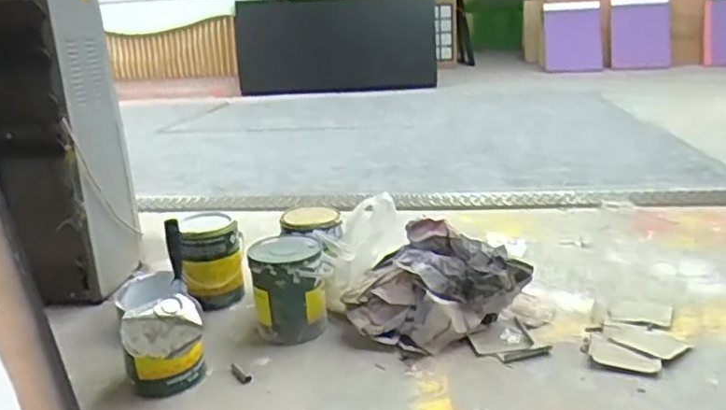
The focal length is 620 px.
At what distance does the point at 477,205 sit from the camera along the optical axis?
228.4 cm

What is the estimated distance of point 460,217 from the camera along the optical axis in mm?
2254

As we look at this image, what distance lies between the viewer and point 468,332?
137.7 cm

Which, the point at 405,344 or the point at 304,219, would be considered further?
the point at 304,219

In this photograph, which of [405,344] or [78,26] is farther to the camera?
[78,26]

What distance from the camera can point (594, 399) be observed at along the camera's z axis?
116.6 cm

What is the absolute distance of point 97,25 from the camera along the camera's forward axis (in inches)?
63.45

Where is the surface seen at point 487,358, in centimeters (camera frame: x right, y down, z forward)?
(26.5, 32.6, 131.1)

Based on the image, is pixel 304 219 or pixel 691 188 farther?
pixel 691 188

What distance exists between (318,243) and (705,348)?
0.872m

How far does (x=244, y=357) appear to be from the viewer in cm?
137.2

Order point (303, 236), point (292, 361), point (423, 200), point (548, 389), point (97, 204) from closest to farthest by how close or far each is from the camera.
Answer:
point (548, 389), point (292, 361), point (303, 236), point (97, 204), point (423, 200)

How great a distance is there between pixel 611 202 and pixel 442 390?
4.496 ft

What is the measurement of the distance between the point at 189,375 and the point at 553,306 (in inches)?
34.17

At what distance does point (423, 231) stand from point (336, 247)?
0.234 meters

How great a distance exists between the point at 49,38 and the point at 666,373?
5.078 feet

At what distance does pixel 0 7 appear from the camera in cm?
137.3

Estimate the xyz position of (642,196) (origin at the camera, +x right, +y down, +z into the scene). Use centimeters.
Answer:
(106.8, -3.2, 235.3)

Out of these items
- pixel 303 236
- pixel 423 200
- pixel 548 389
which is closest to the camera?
pixel 548 389

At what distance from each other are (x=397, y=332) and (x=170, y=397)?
1.574 ft

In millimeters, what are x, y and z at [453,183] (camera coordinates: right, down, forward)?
(372, -89, 2542)

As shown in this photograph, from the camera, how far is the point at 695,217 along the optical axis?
86.05 inches

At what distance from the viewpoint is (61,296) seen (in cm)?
157.3
